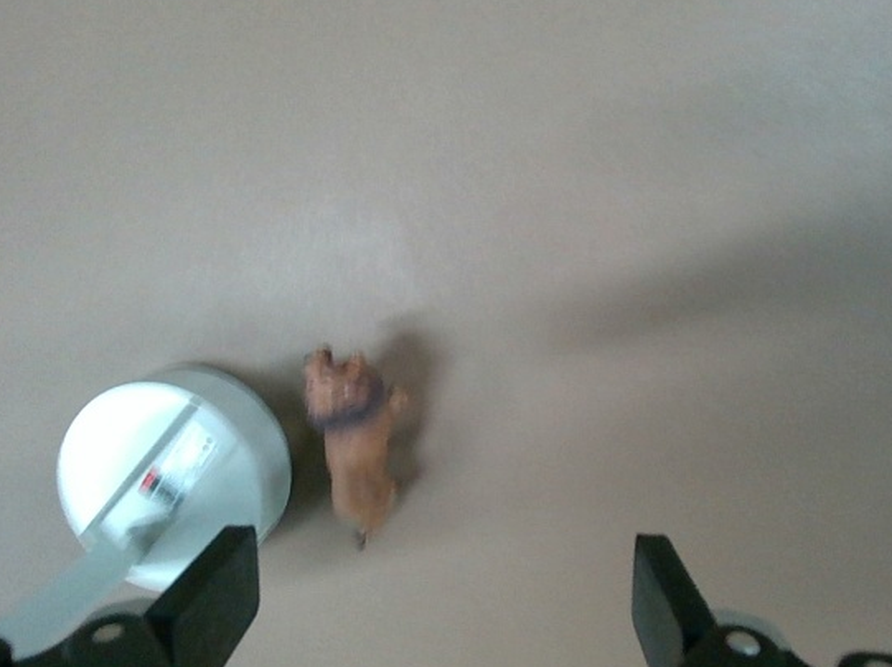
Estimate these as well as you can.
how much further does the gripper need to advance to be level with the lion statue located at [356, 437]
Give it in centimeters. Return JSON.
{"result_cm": 12.5}

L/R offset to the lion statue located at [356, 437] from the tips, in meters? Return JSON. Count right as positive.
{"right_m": -0.048}

